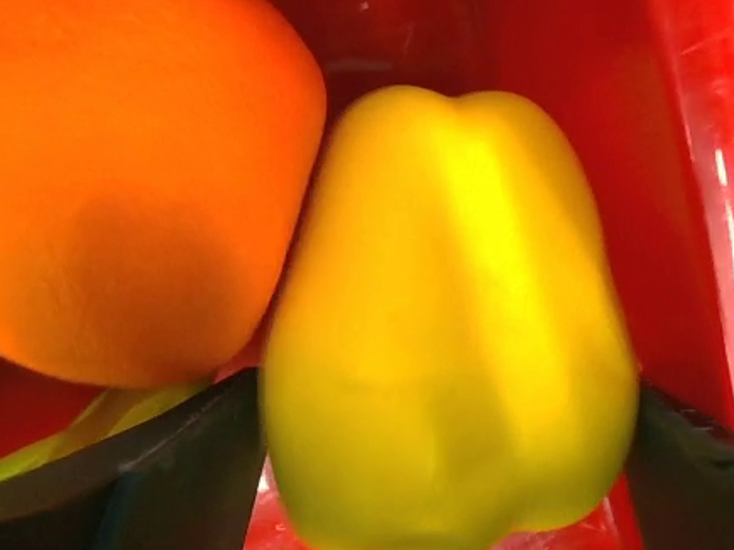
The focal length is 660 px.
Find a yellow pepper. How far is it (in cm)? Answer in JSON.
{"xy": [450, 371], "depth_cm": 10.6}
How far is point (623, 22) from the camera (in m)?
0.098
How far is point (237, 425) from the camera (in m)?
0.114
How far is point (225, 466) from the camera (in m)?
0.107
